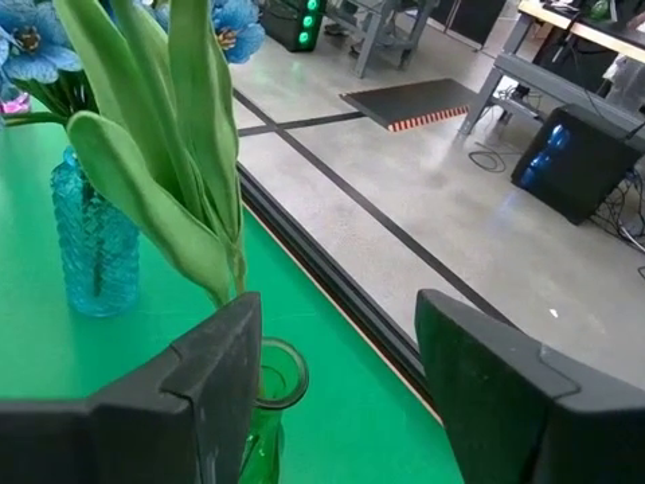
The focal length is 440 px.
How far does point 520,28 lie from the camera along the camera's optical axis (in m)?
2.62

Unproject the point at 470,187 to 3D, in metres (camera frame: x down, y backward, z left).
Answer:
(-0.301, -2.478, -0.813)

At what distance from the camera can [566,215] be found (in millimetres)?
2518

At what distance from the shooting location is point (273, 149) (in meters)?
2.22

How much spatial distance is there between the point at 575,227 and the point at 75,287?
264.2 cm

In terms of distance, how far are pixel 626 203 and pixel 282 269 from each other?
281.4 centimetres

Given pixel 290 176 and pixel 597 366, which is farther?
pixel 290 176

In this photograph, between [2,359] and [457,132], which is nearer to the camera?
[2,359]

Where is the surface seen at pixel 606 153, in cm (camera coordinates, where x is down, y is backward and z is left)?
(-44.5, -230.7, -142.9)

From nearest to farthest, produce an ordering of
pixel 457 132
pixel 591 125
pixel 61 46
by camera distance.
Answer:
pixel 61 46, pixel 591 125, pixel 457 132

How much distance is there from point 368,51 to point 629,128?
1.71 metres

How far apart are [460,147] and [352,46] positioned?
1374 millimetres

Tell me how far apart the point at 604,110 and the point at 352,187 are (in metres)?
1.41

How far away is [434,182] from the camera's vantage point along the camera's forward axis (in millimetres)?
2406

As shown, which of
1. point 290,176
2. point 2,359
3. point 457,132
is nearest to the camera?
point 2,359

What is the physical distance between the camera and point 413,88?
335.1cm

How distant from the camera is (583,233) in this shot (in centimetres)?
242.9

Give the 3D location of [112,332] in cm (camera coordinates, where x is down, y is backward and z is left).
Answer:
(7.0, -32.6, 16.3)

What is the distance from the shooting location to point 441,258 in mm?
1935

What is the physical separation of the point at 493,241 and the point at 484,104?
1189 mm

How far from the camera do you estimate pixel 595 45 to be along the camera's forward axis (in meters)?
2.45

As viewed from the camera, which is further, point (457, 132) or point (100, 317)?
point (457, 132)

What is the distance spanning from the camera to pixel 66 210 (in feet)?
0.91
